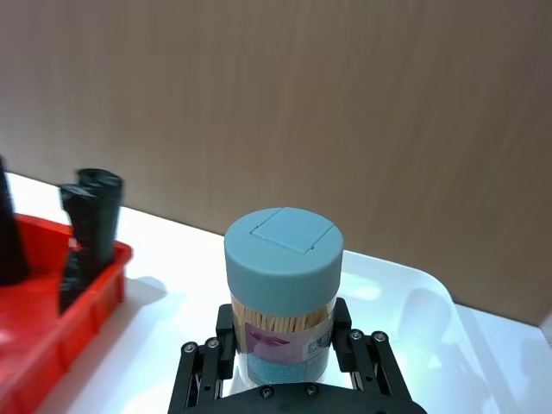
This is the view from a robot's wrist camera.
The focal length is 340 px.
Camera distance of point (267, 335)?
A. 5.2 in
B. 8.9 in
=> A. 5.2 in
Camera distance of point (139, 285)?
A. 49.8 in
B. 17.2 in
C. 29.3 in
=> B. 17.2 in
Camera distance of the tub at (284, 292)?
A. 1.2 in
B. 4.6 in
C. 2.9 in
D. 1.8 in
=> B. 4.6 in
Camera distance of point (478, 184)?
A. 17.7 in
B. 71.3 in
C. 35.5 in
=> A. 17.7 in
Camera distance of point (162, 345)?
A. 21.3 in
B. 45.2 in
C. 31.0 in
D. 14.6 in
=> D. 14.6 in
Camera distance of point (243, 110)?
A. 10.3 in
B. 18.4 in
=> B. 18.4 in
